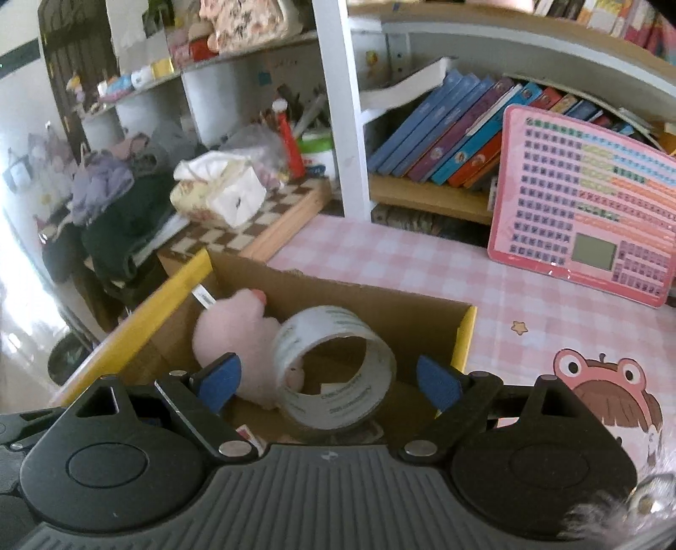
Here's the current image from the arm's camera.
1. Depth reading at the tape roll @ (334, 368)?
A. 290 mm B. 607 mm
A
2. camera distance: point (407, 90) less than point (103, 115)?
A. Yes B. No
A
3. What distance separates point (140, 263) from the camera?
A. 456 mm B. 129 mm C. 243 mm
A
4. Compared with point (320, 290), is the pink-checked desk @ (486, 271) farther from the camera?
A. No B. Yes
B
